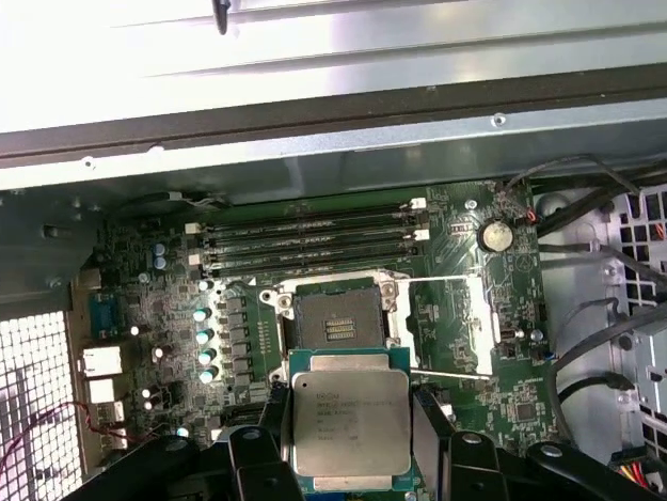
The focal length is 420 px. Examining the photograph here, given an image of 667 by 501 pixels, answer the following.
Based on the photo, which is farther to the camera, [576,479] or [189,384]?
[189,384]

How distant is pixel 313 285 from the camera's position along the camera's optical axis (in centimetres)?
29.1

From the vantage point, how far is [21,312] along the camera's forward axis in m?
0.217

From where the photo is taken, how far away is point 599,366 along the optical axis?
0.308m

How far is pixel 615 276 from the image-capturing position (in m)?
0.307

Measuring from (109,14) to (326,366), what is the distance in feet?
0.998

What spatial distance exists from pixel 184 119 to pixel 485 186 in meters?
0.220

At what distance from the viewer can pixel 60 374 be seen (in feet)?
0.792

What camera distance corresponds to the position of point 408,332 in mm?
280

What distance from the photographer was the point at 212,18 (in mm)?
319

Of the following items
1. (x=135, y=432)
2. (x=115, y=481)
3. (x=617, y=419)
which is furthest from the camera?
(x=617, y=419)

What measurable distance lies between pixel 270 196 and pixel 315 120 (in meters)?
0.151

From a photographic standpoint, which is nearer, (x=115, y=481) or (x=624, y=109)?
(x=115, y=481)

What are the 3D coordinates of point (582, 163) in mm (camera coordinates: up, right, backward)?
(58, 168, -285)

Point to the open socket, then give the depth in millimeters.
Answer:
(337, 317), 289 millimeters

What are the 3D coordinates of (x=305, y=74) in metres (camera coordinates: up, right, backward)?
(0.134, -0.021, -0.323)

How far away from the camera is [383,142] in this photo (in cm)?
14.3

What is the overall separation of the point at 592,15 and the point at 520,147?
17.6cm

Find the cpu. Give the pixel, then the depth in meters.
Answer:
(348, 424), 0.150 meters
